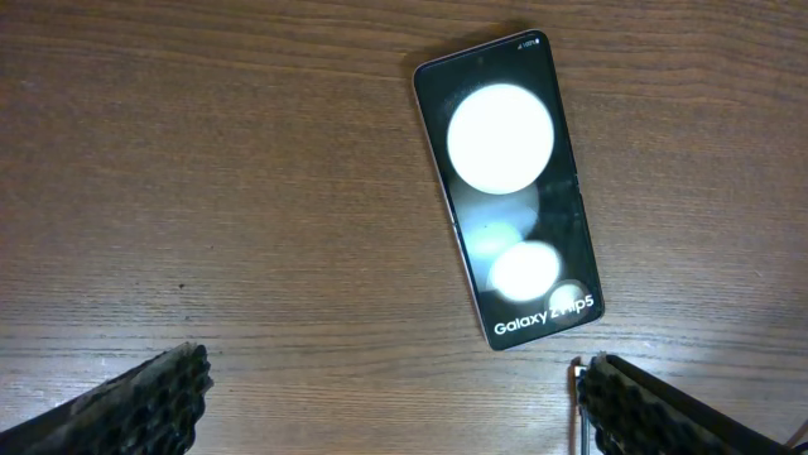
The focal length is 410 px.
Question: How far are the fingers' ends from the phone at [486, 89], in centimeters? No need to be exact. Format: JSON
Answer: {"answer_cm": 16}

